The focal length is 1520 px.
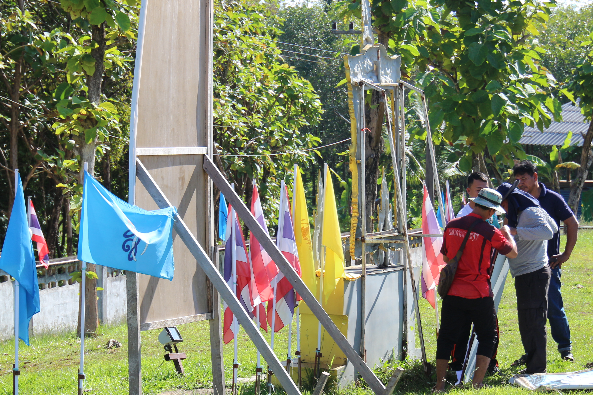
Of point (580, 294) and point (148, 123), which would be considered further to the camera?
point (580, 294)

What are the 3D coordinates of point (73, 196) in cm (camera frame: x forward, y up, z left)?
(2466, 1, 362)

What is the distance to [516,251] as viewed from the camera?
13595mm

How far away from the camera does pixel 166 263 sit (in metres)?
12.1

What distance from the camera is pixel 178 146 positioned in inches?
539

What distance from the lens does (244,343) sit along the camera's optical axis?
21776 mm

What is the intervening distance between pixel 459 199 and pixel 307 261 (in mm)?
55091

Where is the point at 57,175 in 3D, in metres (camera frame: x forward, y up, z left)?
(28.07, 0.42, 4.40)

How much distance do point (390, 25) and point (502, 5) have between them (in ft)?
5.00

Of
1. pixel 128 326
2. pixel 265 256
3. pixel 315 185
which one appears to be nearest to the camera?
pixel 128 326

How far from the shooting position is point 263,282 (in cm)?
1471

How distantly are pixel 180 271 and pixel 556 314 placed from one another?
4089 millimetres

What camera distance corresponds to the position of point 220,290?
40.0 ft

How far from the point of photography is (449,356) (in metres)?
13.7

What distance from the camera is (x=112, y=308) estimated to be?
3002 centimetres

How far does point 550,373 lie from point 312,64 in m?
60.2

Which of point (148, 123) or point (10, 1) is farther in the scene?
point (10, 1)

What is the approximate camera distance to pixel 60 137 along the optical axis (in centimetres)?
2858

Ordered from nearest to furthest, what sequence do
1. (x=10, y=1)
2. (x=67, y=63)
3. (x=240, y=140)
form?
(x=67, y=63) → (x=10, y=1) → (x=240, y=140)

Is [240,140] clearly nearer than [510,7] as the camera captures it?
No

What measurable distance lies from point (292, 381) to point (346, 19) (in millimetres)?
10323

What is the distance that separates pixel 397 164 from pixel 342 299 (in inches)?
88.8

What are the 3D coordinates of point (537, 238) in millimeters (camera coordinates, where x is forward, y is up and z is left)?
(13889, -375, -2201)
